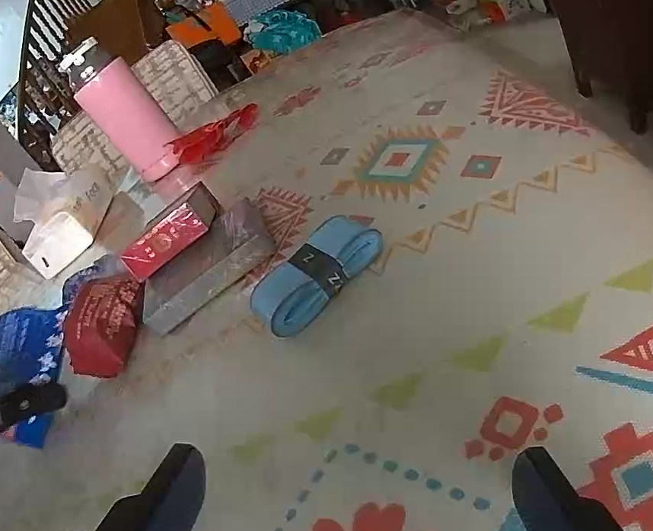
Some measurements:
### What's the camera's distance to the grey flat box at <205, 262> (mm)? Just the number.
259

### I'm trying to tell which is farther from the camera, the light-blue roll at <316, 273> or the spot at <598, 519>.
light-blue roll at <316, 273>

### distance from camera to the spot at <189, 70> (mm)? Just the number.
891

